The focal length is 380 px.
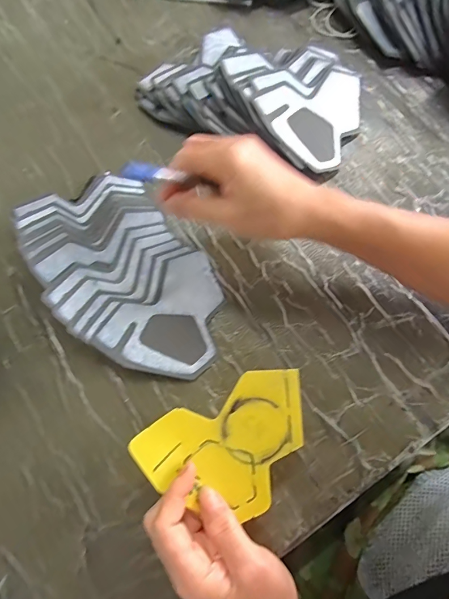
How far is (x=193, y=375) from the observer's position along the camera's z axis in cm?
34.2

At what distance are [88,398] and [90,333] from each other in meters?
0.059

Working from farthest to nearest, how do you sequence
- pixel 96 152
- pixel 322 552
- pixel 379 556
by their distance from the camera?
pixel 96 152
pixel 322 552
pixel 379 556

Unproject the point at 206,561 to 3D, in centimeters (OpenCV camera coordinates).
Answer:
(-1.2, 17.2, 25.1)

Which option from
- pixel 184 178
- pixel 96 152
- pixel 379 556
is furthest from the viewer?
pixel 96 152

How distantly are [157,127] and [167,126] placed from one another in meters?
0.011

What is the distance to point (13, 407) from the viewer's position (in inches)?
13.42

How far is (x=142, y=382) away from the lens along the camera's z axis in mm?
345

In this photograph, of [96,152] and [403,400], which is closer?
[403,400]

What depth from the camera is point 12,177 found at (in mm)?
402

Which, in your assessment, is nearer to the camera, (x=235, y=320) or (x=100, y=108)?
(x=235, y=320)

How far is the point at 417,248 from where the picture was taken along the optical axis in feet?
0.919

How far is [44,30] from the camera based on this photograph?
0.453m

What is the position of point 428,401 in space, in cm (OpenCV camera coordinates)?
(17.6, 8.8, 33.0)

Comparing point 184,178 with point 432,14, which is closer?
point 184,178

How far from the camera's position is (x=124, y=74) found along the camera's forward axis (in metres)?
0.434

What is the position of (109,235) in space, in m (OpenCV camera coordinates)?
(-0.107, -0.059, 0.355)

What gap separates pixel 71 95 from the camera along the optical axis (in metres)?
0.428

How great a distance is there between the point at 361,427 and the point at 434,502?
9.2 centimetres

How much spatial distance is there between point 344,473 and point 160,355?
0.183 meters

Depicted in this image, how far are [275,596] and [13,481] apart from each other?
22.7 cm

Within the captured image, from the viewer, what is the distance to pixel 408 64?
1.382ft

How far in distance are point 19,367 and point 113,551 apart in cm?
17.6
